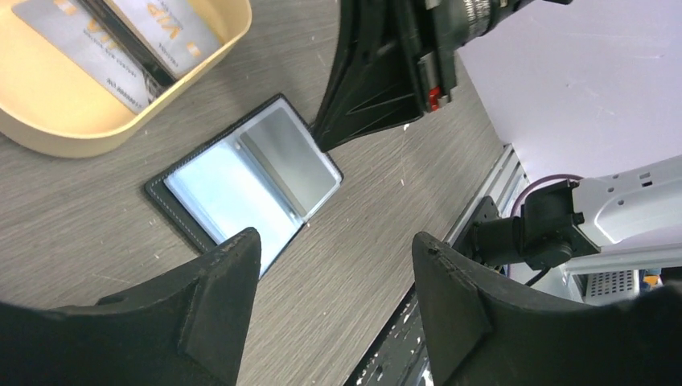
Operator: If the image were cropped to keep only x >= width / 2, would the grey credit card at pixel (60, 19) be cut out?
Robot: yes
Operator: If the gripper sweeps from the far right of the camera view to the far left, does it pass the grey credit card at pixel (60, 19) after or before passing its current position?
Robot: after
